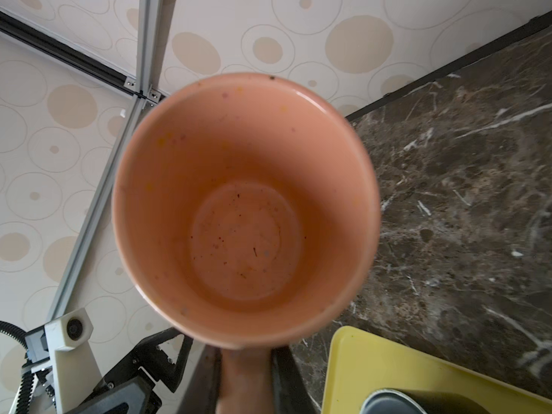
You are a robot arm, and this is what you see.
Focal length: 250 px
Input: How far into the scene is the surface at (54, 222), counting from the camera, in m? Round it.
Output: Approximately 0.54m.
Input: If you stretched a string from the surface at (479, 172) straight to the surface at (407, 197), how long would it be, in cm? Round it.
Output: Approximately 8cm.
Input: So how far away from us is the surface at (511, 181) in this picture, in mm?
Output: Approximately 298mm.
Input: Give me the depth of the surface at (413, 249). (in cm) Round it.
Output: Approximately 36cm.
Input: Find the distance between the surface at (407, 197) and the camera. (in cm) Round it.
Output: Approximately 39cm.
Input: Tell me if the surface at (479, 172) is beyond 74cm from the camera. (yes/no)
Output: No.
